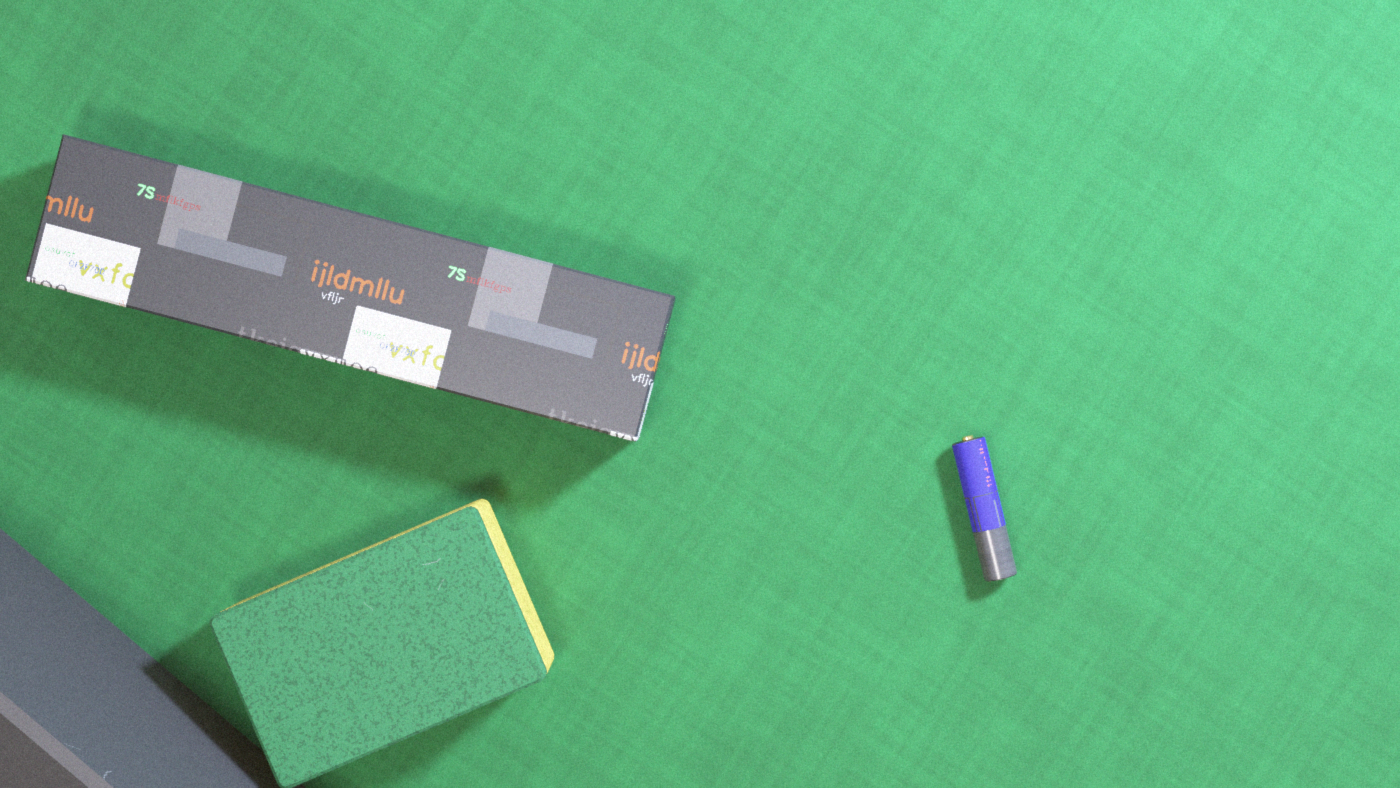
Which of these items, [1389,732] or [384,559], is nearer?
[384,559]

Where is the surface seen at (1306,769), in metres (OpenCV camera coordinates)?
(0.191, 0.118, 0.678)

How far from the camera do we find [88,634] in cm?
65.0

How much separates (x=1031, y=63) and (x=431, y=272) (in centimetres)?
19.8

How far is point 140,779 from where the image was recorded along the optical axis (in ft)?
1.89

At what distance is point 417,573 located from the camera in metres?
0.64

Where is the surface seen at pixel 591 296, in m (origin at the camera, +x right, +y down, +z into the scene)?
(-0.032, -0.029, 0.641)

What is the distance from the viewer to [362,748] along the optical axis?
638 mm

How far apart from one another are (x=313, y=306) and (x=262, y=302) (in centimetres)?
1.5

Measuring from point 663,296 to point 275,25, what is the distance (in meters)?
0.15

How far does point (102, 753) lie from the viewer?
0.57 m

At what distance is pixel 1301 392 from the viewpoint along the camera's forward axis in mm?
676

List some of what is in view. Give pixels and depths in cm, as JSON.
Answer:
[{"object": "sponge", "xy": [383, 644], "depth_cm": 63.8}, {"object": "box", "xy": [350, 288], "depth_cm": 64.1}]

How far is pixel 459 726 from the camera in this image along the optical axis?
2.223ft

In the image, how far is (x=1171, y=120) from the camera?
67.5 cm

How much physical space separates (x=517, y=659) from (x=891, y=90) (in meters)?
0.21
